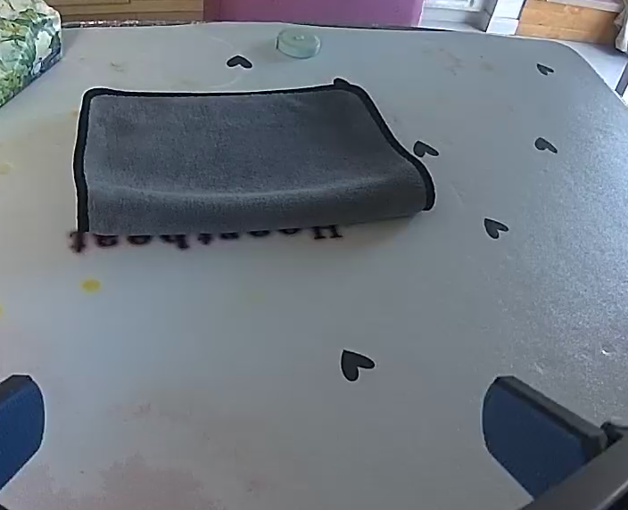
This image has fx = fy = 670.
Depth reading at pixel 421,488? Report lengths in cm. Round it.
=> 40 cm.
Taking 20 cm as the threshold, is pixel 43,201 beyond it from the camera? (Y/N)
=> Y.
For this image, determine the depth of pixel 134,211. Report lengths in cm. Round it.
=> 48 cm.
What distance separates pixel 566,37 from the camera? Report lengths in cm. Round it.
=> 271 cm.
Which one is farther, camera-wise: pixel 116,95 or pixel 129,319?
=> Pixel 116,95.
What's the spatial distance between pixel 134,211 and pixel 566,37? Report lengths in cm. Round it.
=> 273 cm.
